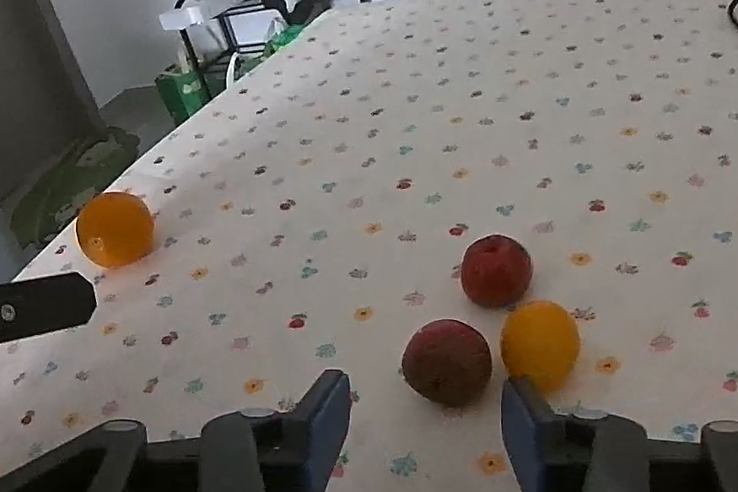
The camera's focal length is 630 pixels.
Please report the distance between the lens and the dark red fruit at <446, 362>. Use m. 0.180 m.
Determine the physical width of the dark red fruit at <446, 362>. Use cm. 2.6 cm.
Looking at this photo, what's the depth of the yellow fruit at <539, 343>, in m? 0.178 m.
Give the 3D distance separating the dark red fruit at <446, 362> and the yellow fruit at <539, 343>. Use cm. 2.7 cm.
